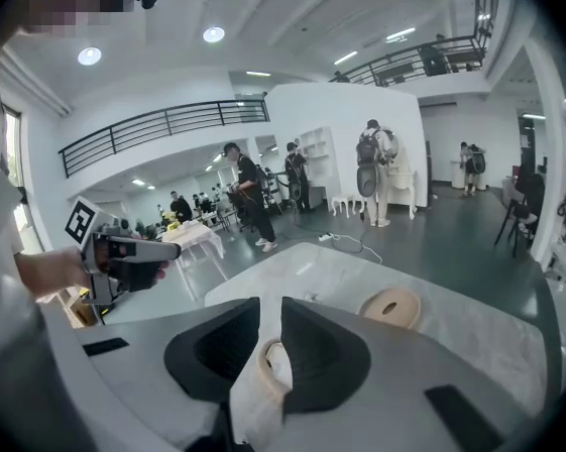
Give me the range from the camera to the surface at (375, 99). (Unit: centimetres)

about 213.1cm

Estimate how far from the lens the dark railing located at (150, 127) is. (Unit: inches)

about 100.2in

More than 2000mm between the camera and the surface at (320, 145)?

yes

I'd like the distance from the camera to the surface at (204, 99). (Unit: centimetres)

about 318.2cm

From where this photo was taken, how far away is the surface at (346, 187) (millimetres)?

about 3490mm

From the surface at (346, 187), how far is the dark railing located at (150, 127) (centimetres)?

about 509.4cm

